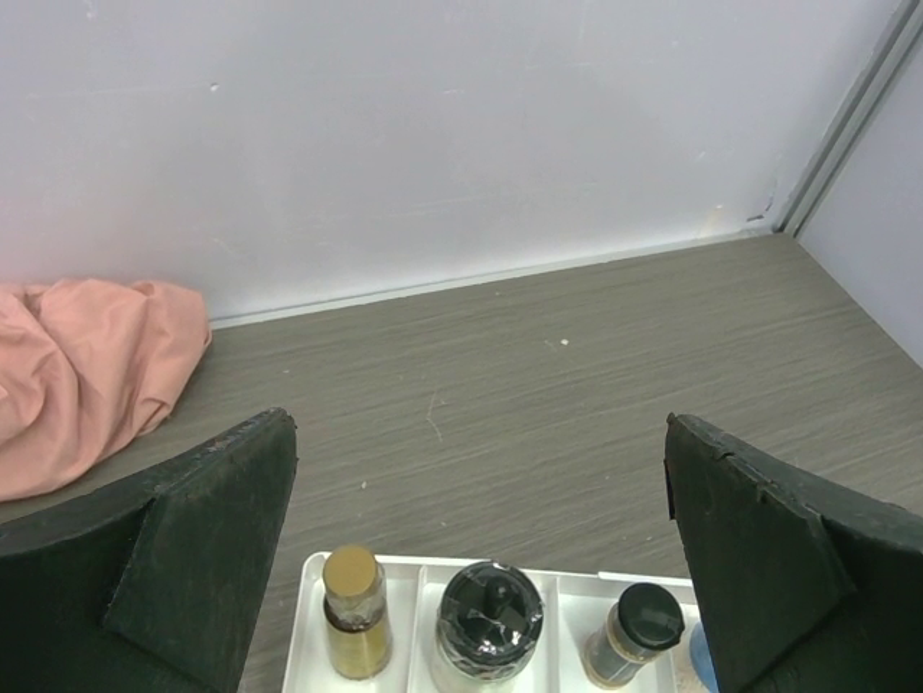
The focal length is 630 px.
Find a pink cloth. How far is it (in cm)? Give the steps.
Location: (33, 374)
Edge pixels: (29, 286), (52, 490)
Apparent span = sqrt((52 - 29)^2 + (490 - 286)^2) = 205 px
True span: about 16.7 cm
Depth = focal length * true span / apparent span = 630 * 16.7 / 205 = 51.3 cm
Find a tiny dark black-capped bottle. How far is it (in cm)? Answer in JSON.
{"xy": [641, 631], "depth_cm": 37.3}
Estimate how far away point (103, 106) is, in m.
0.462
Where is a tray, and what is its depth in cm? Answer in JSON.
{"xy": [577, 595], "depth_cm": 48.5}
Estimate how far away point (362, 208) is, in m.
0.613
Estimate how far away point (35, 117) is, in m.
0.451
